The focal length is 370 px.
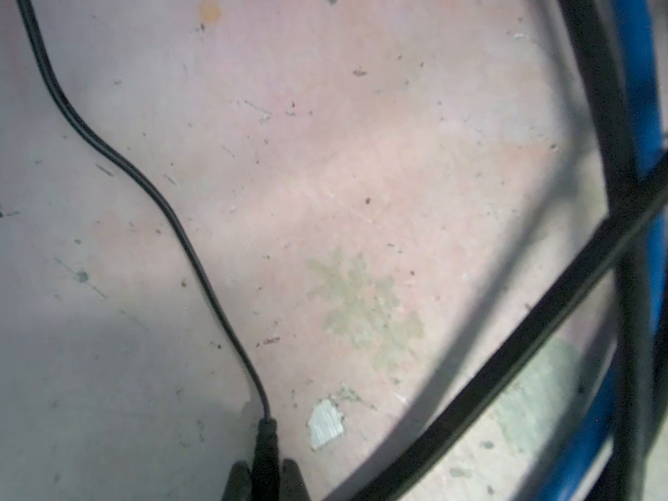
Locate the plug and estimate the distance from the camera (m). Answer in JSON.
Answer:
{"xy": [265, 442], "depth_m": 0.092}

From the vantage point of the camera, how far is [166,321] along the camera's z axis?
9.1cm

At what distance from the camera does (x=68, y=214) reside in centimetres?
8.6

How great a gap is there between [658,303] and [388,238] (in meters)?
0.072

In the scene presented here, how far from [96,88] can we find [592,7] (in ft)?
0.406

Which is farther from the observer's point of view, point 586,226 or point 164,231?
point 586,226

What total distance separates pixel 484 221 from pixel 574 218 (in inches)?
0.99

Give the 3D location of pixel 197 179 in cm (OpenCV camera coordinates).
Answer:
(-3.7, -1.7, 9.3)

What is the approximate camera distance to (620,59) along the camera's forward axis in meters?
0.118

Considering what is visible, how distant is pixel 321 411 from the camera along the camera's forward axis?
9.9cm

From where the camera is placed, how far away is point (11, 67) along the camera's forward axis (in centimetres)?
8.3

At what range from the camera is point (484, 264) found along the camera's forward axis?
0.361ft

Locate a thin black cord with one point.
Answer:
[114, 154]

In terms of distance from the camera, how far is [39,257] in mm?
84

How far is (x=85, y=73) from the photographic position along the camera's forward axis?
87 mm

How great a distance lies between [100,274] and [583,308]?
131 millimetres

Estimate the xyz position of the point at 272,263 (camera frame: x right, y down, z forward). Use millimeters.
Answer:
(-17, 4, 97)

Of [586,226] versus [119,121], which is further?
[586,226]
